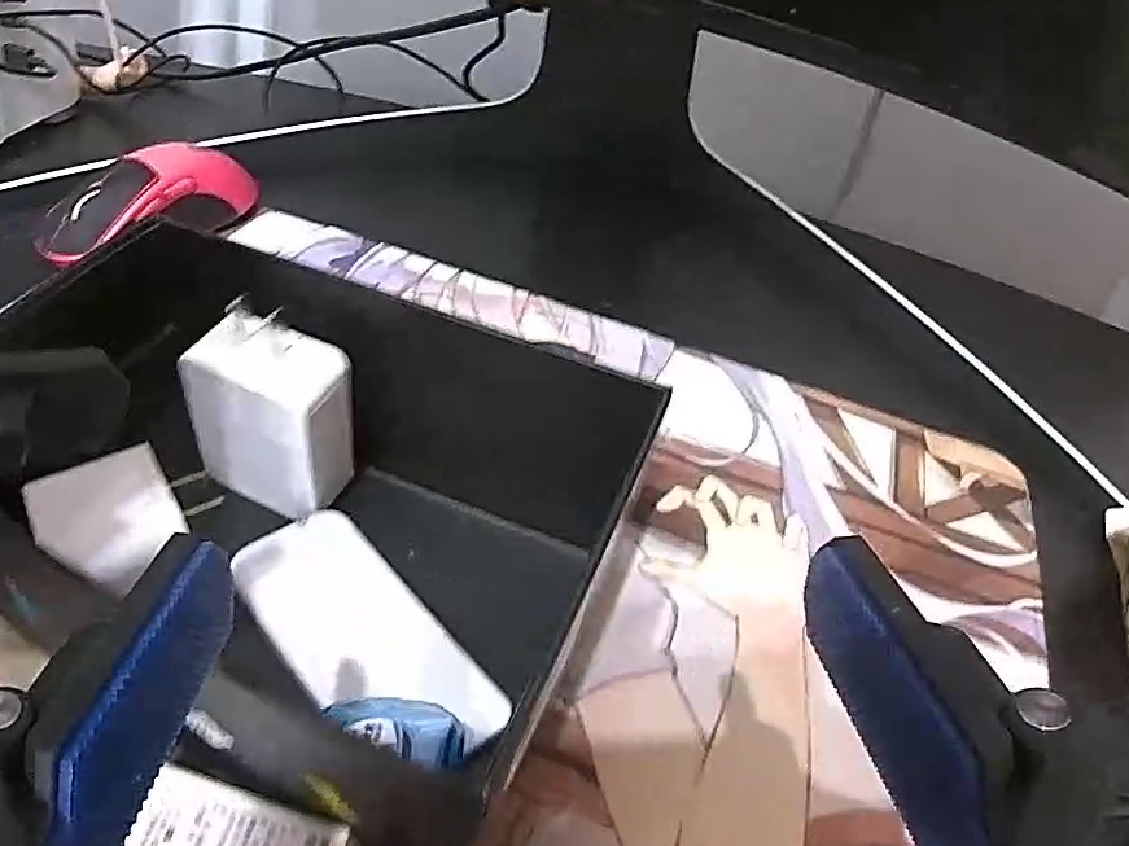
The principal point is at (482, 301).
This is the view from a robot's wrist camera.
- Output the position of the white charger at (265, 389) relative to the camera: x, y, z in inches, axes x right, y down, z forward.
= (-2.7, 0.6, 8.2)
